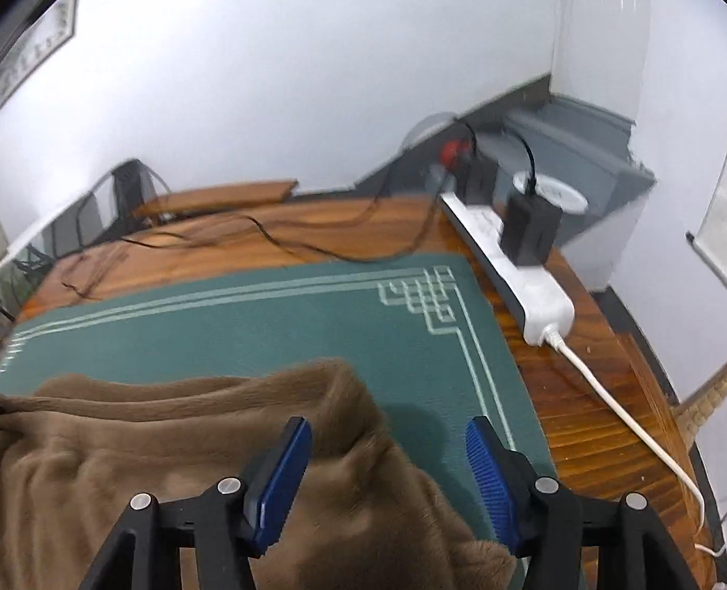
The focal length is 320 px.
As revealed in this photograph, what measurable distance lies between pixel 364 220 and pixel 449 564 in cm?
39.2

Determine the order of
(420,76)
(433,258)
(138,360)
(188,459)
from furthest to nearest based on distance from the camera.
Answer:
(420,76) → (433,258) → (138,360) → (188,459)

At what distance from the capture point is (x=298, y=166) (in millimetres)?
1654

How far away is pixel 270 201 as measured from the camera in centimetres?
130.0

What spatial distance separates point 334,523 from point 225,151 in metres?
1.860

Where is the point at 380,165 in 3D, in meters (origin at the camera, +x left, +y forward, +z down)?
(-0.082, 1.685, -0.726)

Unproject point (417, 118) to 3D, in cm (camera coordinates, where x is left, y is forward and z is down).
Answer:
(-26.6, 151.3, -95.4)

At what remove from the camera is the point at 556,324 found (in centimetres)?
24.7

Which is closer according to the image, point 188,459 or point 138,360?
point 188,459

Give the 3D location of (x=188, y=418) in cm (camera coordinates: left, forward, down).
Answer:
(11.4, 17.2, 7.4)

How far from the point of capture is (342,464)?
0.144 metres

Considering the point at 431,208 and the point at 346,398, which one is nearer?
the point at 346,398

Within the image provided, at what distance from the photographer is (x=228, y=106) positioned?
4.553ft

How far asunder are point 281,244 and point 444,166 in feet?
4.800

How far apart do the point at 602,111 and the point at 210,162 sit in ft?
6.601

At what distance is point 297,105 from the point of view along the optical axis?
56.48 inches

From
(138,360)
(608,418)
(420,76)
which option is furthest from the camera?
(420,76)

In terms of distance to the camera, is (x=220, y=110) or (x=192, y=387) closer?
(x=192, y=387)

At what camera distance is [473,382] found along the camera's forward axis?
0.741 feet

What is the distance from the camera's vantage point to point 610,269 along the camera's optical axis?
1.049 m

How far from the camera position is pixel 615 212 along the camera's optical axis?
0.882 m

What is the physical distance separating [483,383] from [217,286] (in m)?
0.288
